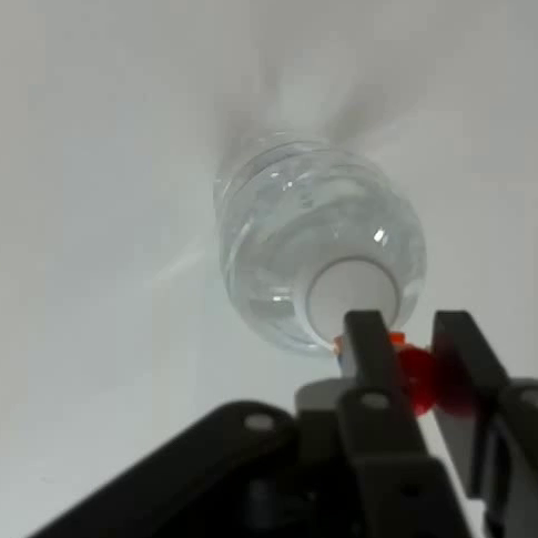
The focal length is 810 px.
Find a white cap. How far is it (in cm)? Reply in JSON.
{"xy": [354, 285], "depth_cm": 20.2}
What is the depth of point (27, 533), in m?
0.43
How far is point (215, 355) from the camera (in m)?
0.41
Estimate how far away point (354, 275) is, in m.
0.20
